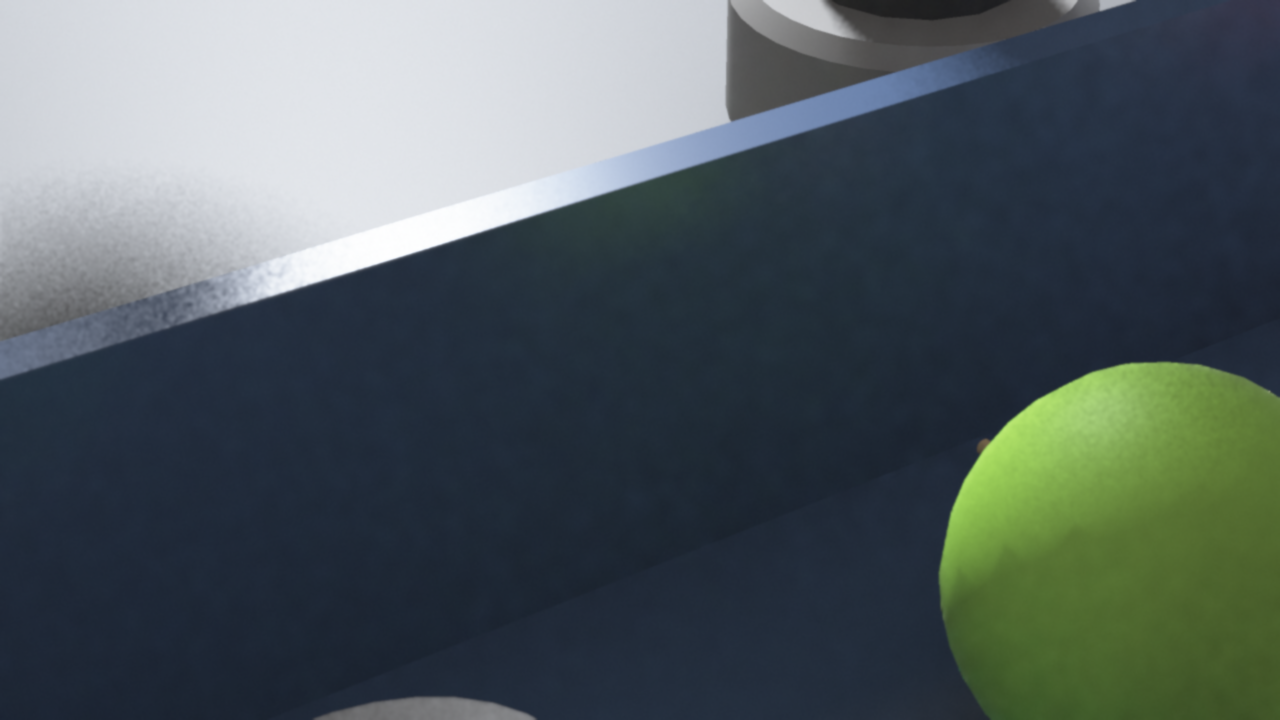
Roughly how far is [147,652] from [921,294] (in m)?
0.138

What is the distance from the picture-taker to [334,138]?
51.3 cm

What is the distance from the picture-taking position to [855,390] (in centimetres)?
38.8

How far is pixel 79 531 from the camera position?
316mm

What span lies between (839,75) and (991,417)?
0.095 m

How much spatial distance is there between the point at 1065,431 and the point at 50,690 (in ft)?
0.473

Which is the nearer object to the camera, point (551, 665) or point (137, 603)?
point (137, 603)

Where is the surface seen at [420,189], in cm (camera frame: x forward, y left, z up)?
(49.4, 4.6, 3.6)

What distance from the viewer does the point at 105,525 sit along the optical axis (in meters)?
0.318

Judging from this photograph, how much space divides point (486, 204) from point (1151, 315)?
0.474ft

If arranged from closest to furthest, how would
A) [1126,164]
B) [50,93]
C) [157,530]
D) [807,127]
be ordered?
1. [157,530]
2. [807,127]
3. [1126,164]
4. [50,93]

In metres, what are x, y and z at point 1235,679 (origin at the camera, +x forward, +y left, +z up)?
(0.303, -0.077, -0.041)

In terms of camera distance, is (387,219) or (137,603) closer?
(137,603)

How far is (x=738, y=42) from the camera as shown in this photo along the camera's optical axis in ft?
1.628

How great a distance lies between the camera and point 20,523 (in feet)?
1.017

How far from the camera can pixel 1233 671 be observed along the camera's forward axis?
0.992ft

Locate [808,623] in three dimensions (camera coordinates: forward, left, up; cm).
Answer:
(37.0, -2.7, -4.2)

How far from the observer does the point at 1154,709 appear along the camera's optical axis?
0.999 ft

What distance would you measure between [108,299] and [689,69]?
0.502ft

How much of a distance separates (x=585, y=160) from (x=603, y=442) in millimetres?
153

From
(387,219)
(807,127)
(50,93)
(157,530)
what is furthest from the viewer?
(50,93)

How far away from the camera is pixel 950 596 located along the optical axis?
324 mm

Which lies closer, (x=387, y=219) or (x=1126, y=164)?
(x=1126, y=164)
